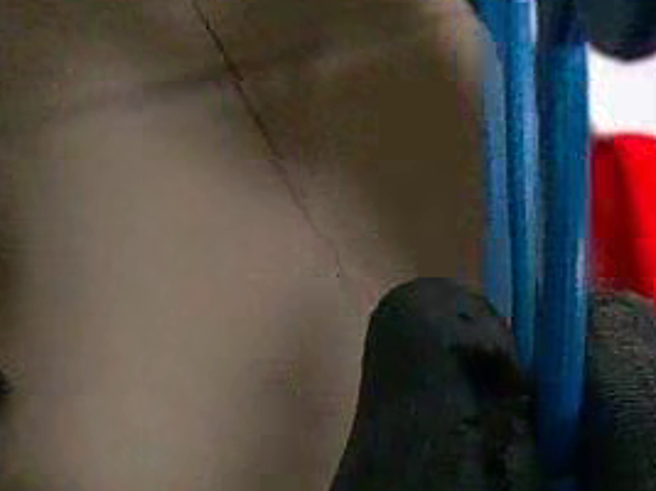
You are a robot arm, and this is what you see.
- Taking 20 inches as the threshold, is the surface at 148,79 beyond it from the camera? True or false?
- True
- Report the depth value at the surface at 136,367. Answer in a sentence.
- It's roughly 35 inches from the lens.
- Let me know the depth of the surface at 340,158. Tell me briefly.
- Roughly 40 inches from the viewpoint.
- I want to know how far the surface at 109,391 is from the camera. Tell me briefly.
- Approximately 34 inches.
- Measure the straight-line distance from the surface at 563,435 to the surface at 136,367. Tell me briefly.
- Somewhere around 33 inches.
